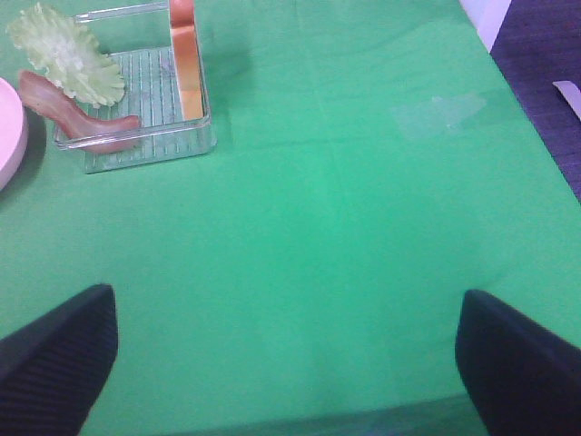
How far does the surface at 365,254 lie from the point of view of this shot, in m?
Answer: ~0.361 m.
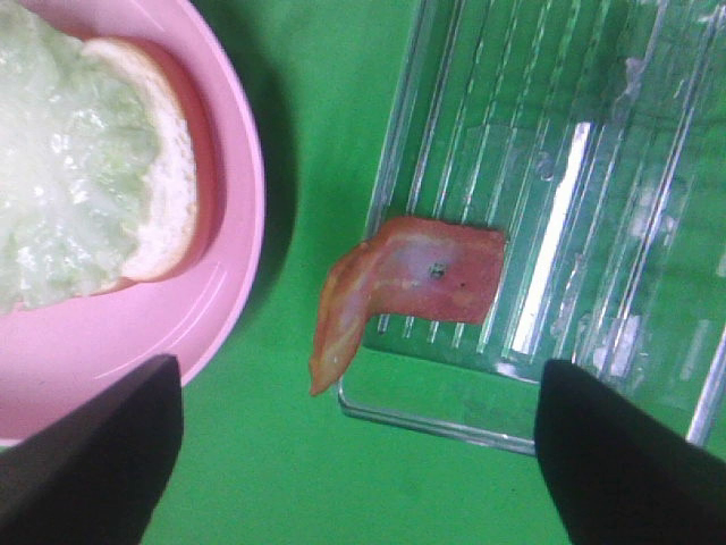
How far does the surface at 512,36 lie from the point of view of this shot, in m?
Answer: ~0.223 m.
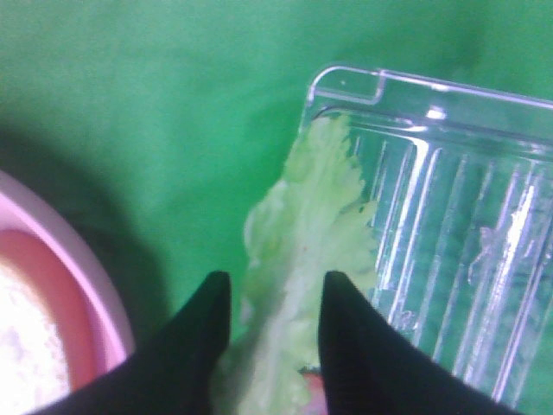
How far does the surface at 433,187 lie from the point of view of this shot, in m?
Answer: ~0.179 m.
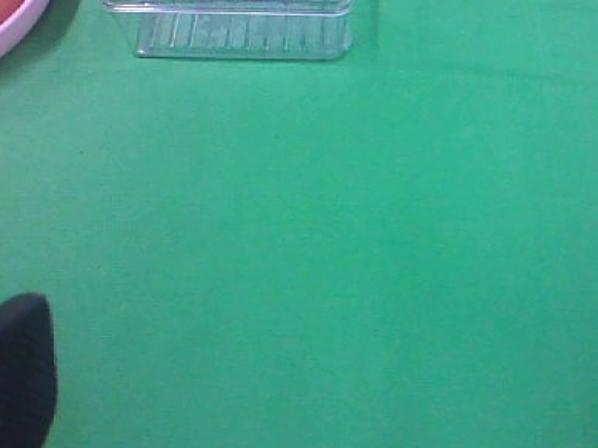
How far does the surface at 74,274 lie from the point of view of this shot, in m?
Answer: ~0.363 m.
